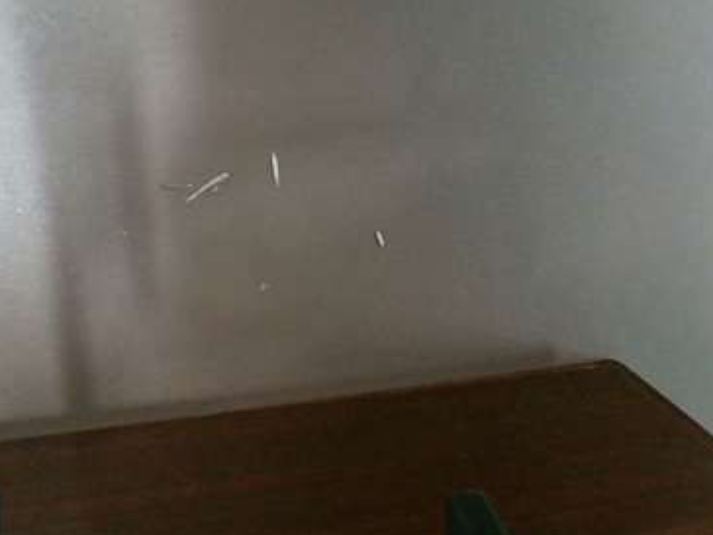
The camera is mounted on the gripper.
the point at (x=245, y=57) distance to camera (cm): 24.0
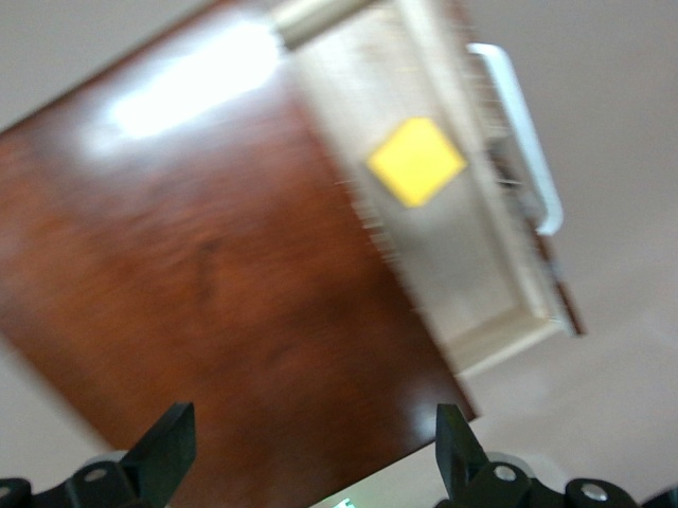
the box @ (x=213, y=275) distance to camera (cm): 27.0
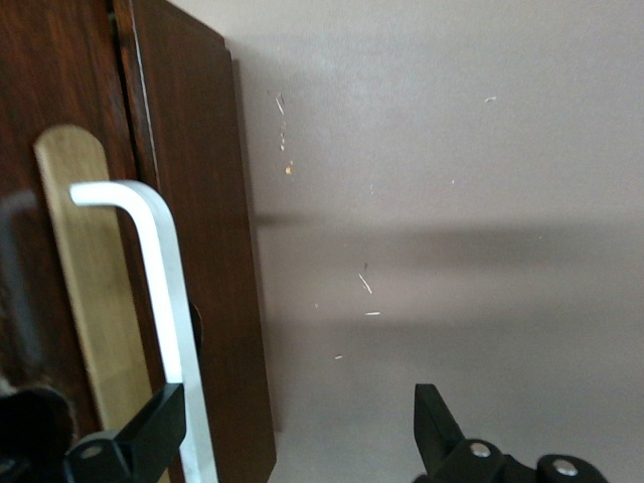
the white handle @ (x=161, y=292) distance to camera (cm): 13.7
